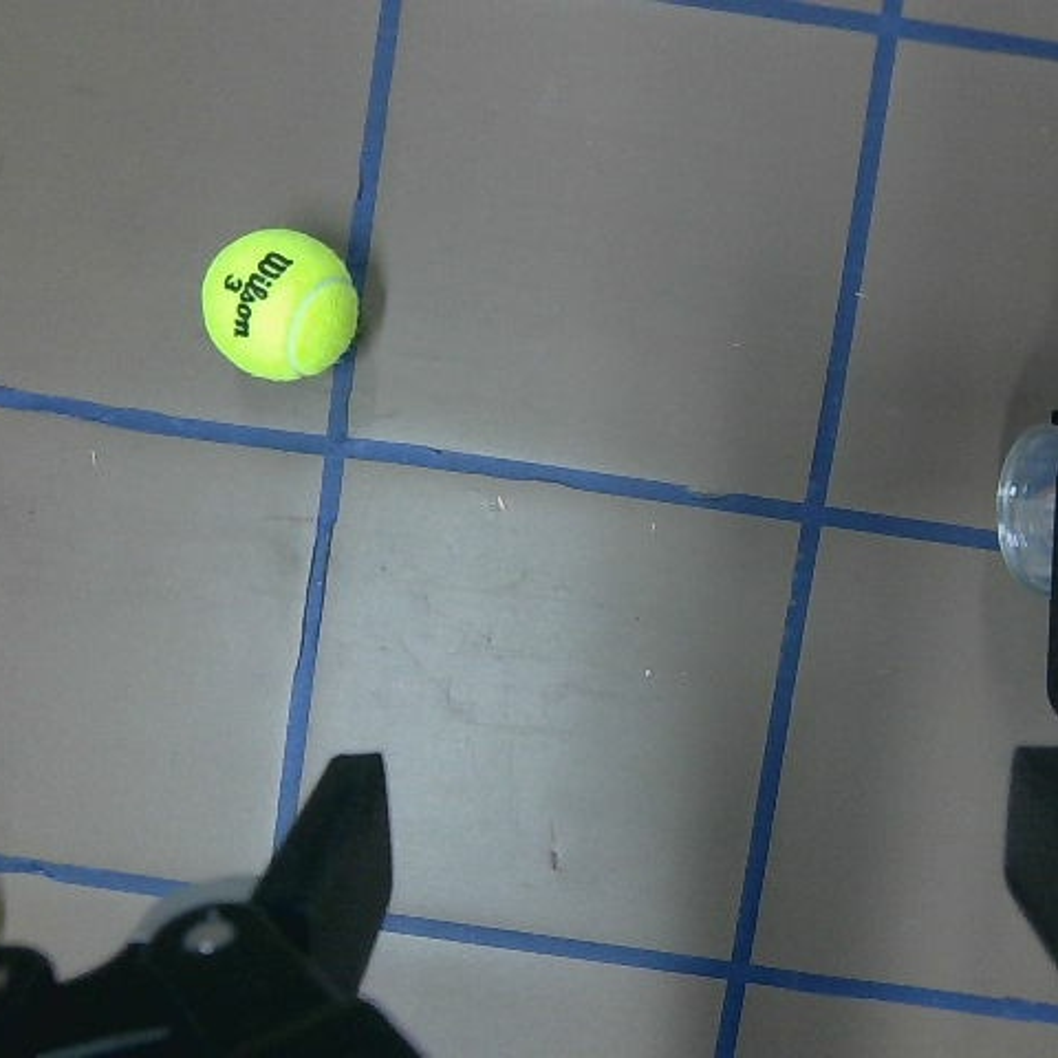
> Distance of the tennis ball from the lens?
0.437 metres
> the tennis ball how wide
0.066 metres
